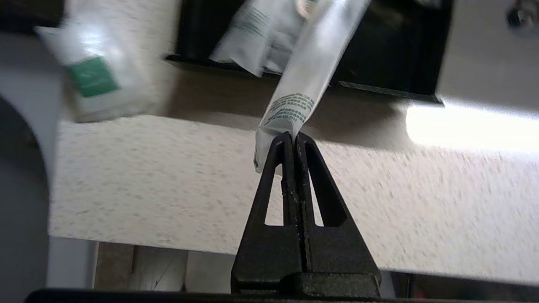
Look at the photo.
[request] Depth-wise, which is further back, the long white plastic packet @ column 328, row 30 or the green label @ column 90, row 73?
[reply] The green label, I'd say.
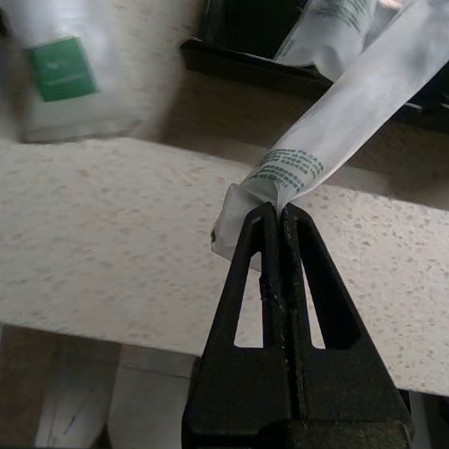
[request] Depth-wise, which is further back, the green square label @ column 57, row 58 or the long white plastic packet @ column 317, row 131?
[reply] The green square label, I'd say.
